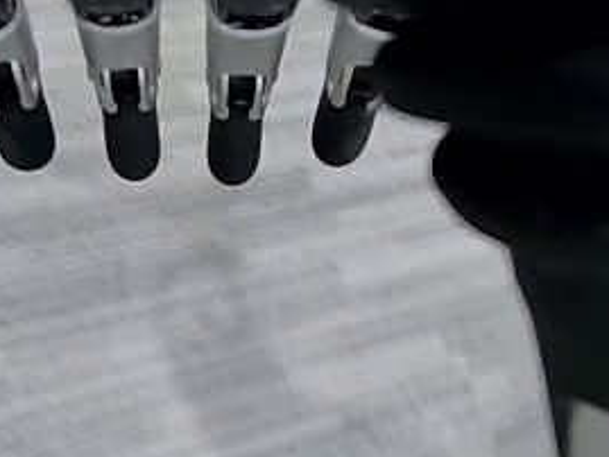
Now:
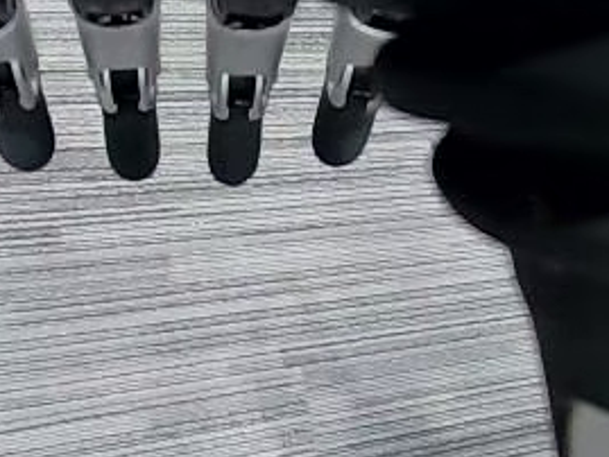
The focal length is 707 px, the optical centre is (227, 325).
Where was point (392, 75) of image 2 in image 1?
on the gripper
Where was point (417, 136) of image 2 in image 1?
hidden
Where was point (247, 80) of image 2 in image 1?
on the gripper
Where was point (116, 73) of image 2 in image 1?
on the gripper
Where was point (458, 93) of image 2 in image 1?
on the gripper
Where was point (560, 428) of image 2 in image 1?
on the gripper
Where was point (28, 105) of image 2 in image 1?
on the gripper
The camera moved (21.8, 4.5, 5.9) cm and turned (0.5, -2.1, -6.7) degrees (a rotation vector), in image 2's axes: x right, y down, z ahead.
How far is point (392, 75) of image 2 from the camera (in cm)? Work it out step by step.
In image 1: it moves with the camera, so can't triangulate
Estimated depth ≈ 6.8 cm
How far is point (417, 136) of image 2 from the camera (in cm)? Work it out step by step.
In image 1: hidden, so can't triangulate
Estimated depth ≈ 77.2 cm
